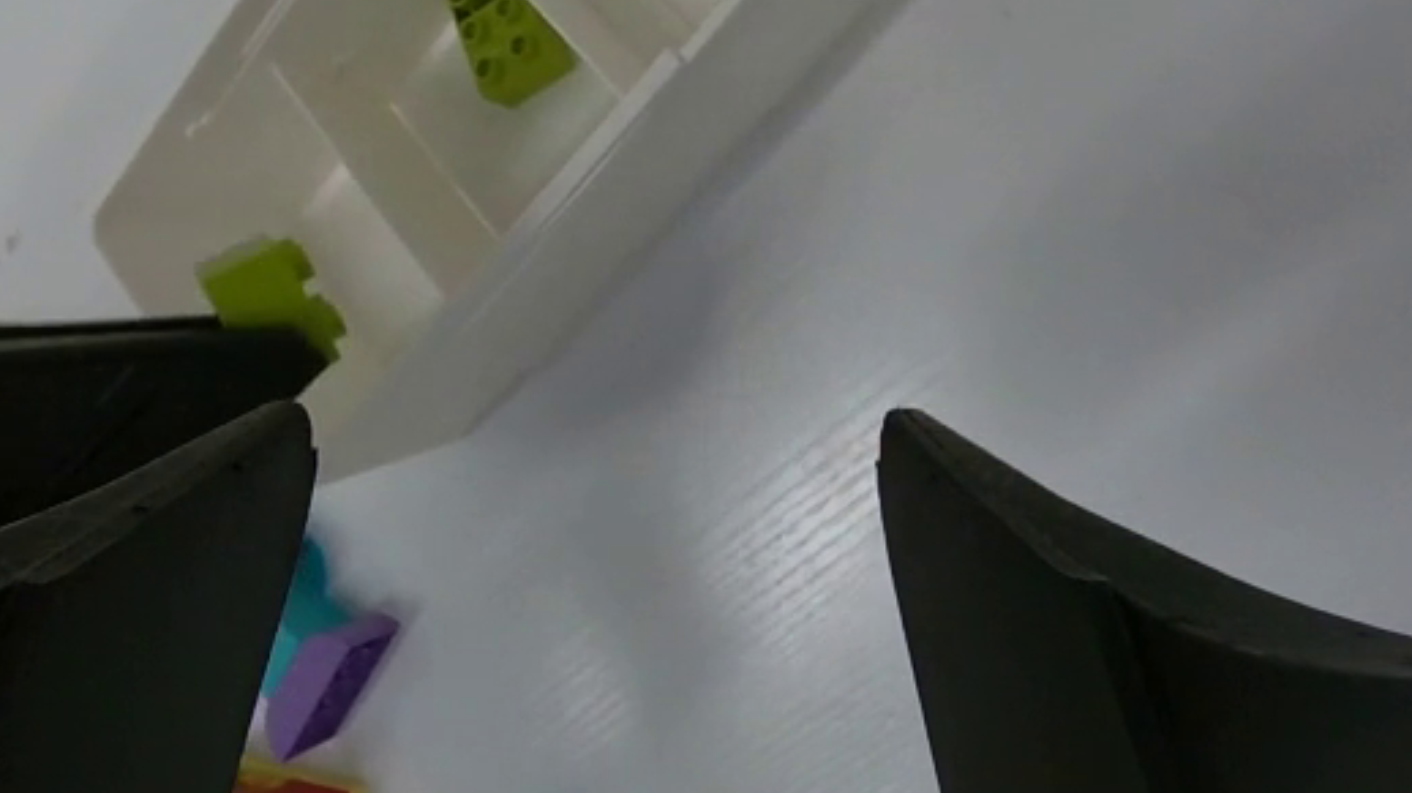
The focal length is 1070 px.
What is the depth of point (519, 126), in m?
0.41
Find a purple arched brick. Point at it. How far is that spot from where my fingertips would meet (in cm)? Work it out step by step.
Where the fingertips would meet: at (589, 435), depth ≈ 14.9 cm
Purple arched brick: at (320, 688), depth ≈ 41.3 cm
Ahead = object depth − fingertip depth = 41.3 − 14.9 = 26.4 cm
Right of the fingertips ≈ -11.5 cm
Down from the fingertips ≈ 13.2 cm
Distance = √(ahead² + right² + down²) = √(26.4² + (-11.5)² + 13.2²) = 31.7 cm
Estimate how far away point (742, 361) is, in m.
0.37
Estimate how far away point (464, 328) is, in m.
0.33
